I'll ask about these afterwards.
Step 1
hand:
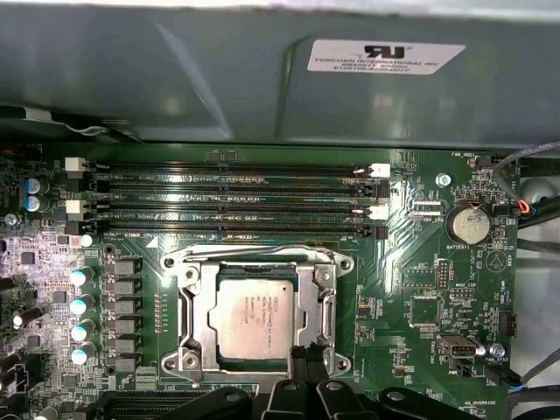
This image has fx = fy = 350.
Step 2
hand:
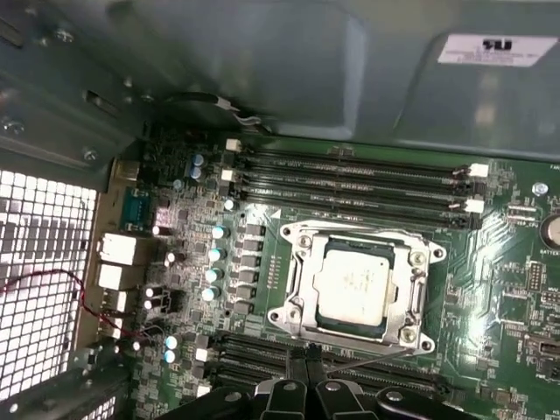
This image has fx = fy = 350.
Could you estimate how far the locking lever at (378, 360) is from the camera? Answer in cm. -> 21.0 cm.
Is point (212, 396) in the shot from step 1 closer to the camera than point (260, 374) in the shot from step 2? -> Yep.
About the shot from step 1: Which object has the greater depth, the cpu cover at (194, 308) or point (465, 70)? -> The cpu cover at (194, 308).
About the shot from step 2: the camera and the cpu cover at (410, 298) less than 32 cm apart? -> Yep.
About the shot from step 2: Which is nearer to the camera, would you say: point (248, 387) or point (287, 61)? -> Point (287, 61).
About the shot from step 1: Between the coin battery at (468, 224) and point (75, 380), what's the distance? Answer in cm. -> 22.7 cm.
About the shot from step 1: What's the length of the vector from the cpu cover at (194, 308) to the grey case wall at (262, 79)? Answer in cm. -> 13.0 cm.
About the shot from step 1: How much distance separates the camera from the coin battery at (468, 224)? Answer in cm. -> 18.2 cm.
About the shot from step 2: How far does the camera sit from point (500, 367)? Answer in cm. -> 20.0 cm.
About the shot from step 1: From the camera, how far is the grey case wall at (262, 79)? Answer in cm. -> 8.9 cm.
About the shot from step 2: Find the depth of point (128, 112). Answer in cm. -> 18.9 cm.
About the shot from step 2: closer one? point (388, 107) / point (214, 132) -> Point (388, 107).
